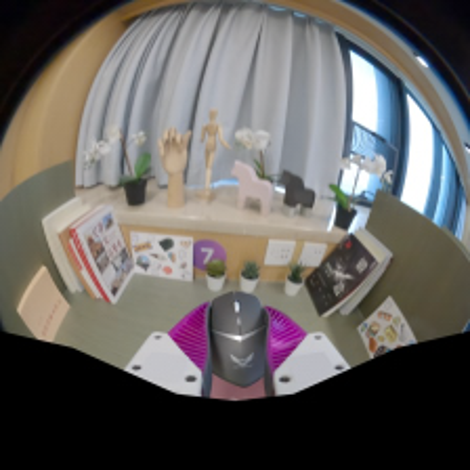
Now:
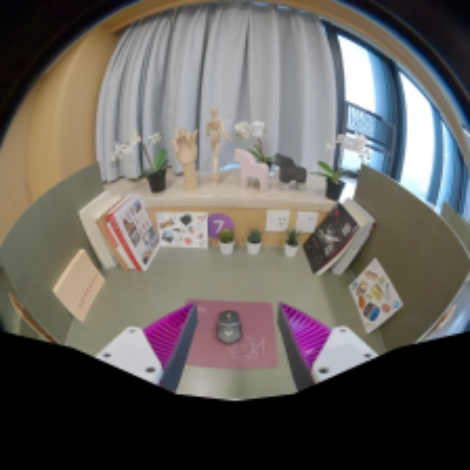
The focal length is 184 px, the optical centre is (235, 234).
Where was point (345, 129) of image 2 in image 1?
[349, 150]
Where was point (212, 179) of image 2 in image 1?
[203, 196]
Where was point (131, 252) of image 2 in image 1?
[96, 279]
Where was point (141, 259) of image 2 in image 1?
[109, 288]
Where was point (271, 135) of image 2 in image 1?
[274, 150]
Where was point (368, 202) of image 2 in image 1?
[385, 234]
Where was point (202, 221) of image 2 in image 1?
[186, 247]
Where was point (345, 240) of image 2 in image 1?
[359, 278]
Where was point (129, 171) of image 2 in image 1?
[107, 176]
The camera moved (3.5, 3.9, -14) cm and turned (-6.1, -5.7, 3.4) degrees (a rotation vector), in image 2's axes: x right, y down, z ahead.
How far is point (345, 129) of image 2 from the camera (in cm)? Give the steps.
Match in image 1: (349, 150)
Lens distortion: too large to triangulate
Estimated depth ≈ 89.1 cm
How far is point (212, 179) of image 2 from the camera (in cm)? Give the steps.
Match in image 1: (203, 196)
Lens distortion: small
Corrected for the turn = (203, 196) rotated by (6.1, 5.7, -3.4) degrees = (218, 177)
Shift in x = 218 - 212 = 6 px, too small to triangulate
Estimated depth ≈ 78.2 cm
